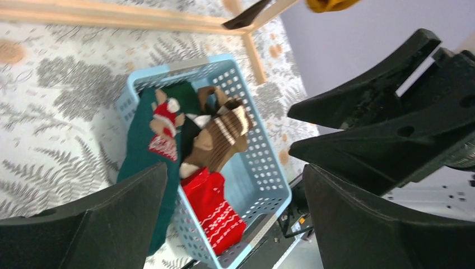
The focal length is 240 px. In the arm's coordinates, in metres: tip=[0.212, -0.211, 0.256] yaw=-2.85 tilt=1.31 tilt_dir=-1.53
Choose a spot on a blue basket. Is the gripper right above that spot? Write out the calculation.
Blue basket: at (257, 194)
Spot straight below the gripper: (109, 195)
Offset right in the image ≈ 0.283 m
Offset up in the image ≈ 0.022 m
Image right, in the arm's axes = (cos(yaw), sin(yaw)) = (cos(-2.85), sin(-2.85)) = (-0.958, -0.287)
Image up, in the arm's axes = (-sin(yaw), cos(yaw)) = (0.287, -0.958)
Move = offset right × image right + offset up × image up = 0.283 × (-0.958, -0.287) + 0.022 × (0.287, -0.958) = (-0.265, -0.102) m
New position = tip + move = (0.212, -0.211) + (-0.265, -0.102) = (-0.053, -0.313) m
Length of the move = √((-0.265)² + (-0.102)²) = 0.284 m
Lined up (within 0.02 m)? 0.284 ≥ 0.02, so no
